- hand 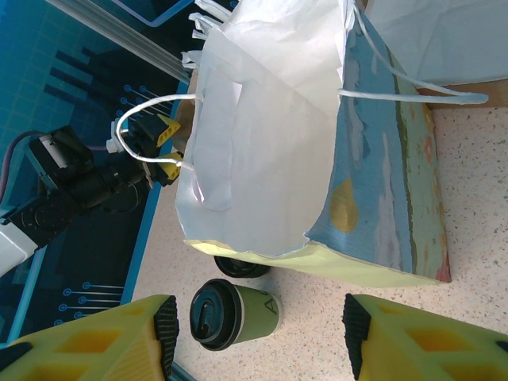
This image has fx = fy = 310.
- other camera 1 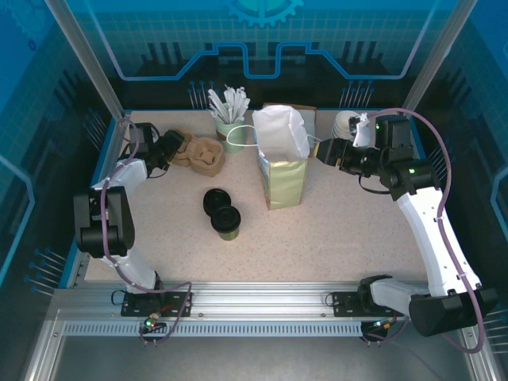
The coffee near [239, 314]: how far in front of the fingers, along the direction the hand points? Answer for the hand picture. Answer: 20.9 centimeters
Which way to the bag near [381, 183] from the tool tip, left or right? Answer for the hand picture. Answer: Right
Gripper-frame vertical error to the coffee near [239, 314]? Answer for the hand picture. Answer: Down by 22.9 centimeters
